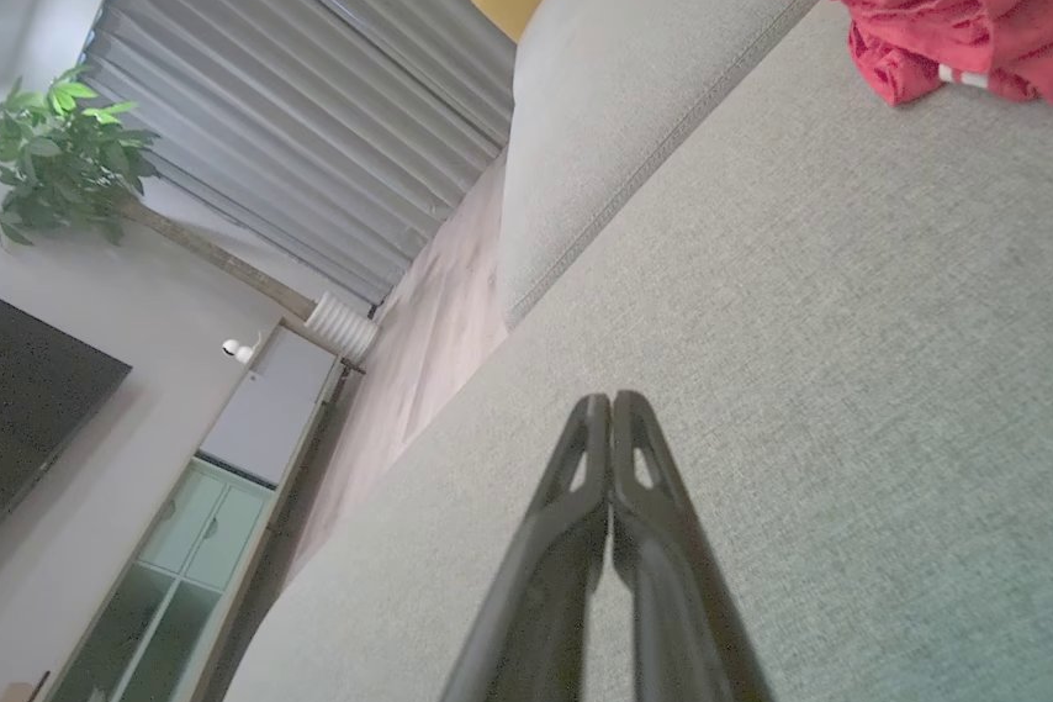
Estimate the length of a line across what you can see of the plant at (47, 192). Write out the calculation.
Real span ≈ 71.6 cm
Edge pixels: (20, 244), (92, 107)
Apparent span = √((92 − 20)² + (244 − 107)²) = 155 px
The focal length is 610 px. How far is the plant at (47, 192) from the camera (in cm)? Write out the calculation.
Depth = focal length × real span ÷ apparent span = 610 × 71.6 ÷ 155 = 281.8 cm
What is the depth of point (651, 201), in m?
0.382
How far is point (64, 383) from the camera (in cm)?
228.4
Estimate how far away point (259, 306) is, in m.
3.363
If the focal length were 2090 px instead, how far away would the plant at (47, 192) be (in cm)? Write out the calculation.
Depth = focal length × real span ÷ apparent span = 2090 × 71.6 ÷ 155 = 965.4 cm
